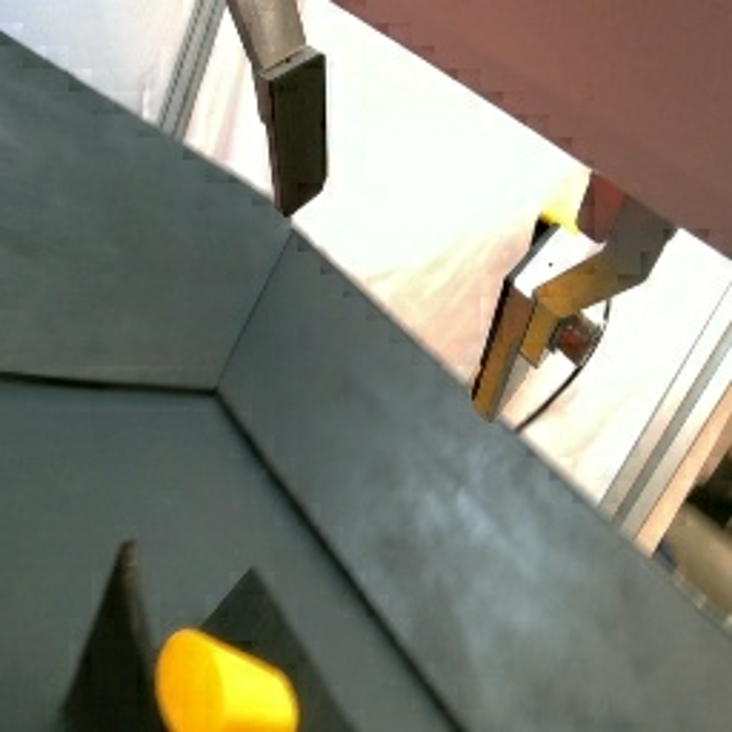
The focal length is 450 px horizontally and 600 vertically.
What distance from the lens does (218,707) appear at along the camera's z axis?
0.160 meters

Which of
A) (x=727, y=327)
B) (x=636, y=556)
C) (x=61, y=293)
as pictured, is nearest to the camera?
(x=61, y=293)

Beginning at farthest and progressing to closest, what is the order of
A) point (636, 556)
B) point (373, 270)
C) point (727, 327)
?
point (373, 270)
point (727, 327)
point (636, 556)

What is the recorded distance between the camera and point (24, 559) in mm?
247

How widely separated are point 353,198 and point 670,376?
17.45 inches

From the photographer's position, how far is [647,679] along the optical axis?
1.136ft

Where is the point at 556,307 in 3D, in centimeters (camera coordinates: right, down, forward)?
(4.7, -1.1, 10.6)

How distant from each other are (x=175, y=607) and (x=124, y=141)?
13.10 inches

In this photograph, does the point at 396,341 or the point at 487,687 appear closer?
the point at 487,687

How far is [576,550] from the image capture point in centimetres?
39.7

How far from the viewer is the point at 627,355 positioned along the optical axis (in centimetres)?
49.7

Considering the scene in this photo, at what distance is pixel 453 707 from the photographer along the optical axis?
1.112 feet

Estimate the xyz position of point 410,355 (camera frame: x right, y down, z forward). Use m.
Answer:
(0.060, -0.011, 0.508)

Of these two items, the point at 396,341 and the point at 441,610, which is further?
the point at 396,341

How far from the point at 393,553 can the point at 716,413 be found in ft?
1.092

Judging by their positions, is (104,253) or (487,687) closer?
(487,687)

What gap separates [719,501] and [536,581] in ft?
11.763

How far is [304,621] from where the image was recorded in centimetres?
33.3

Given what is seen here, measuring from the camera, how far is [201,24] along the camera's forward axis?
0.868m

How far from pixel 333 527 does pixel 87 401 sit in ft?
0.740

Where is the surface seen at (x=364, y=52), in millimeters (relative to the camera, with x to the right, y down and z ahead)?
(11, -370, 694)

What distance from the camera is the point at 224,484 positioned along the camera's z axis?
39.9 centimetres

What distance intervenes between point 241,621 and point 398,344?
304mm
